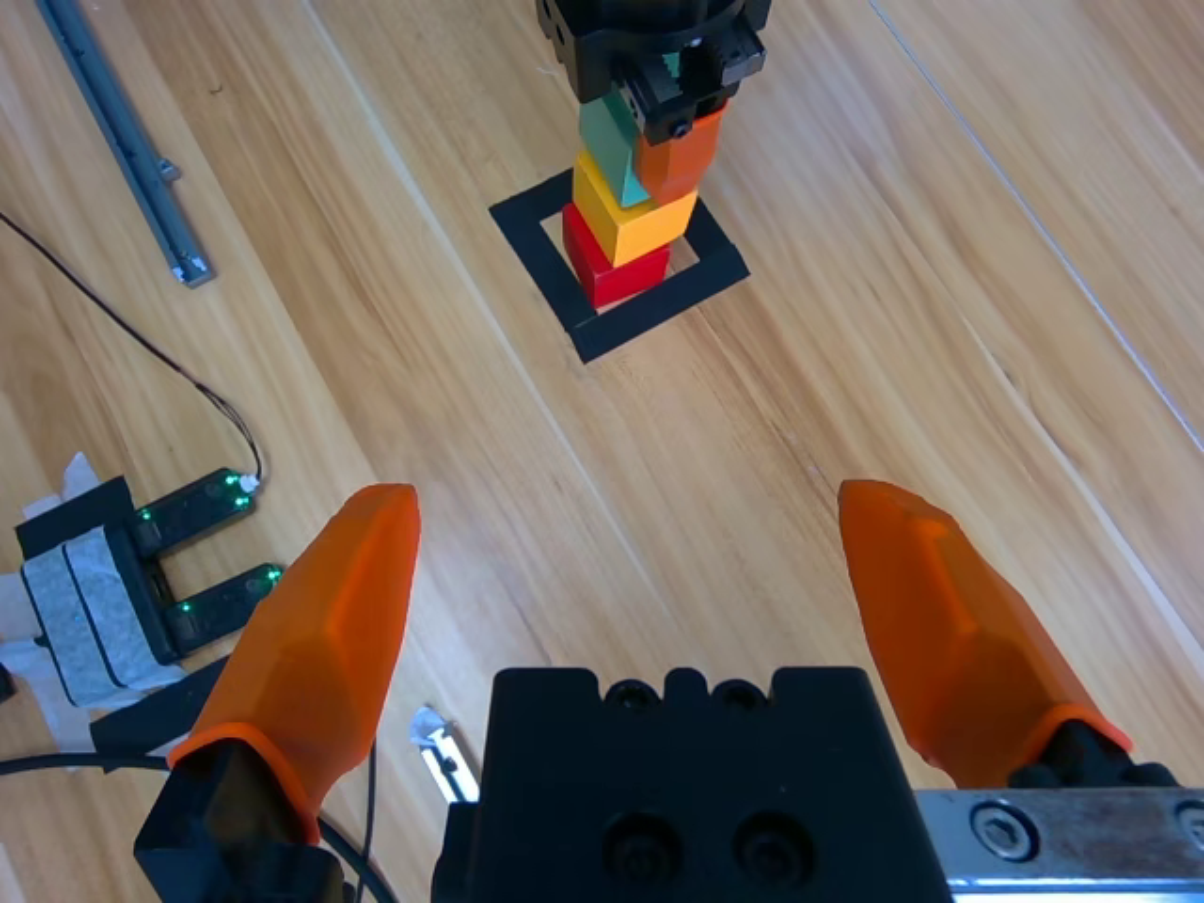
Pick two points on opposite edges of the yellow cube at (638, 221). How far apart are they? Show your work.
Physical size: about 5.1 cm
Opposite edges: (575, 198), (679, 237)
Size in pixels = sqrt((679 - 575)^2 + (237 - 198)^2) = 111 px
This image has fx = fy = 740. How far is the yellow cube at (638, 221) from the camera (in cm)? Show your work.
Depth = focal length * physical size / size in pixels = 740 * 5.1 / 111 = 34.0 cm
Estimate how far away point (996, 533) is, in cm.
37.0
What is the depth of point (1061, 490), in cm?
37.5
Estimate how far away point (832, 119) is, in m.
0.411
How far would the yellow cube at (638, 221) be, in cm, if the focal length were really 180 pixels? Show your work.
Depth = focal length * physical size / size in pixels = 180 * 5.1 / 111 = 8.3 cm
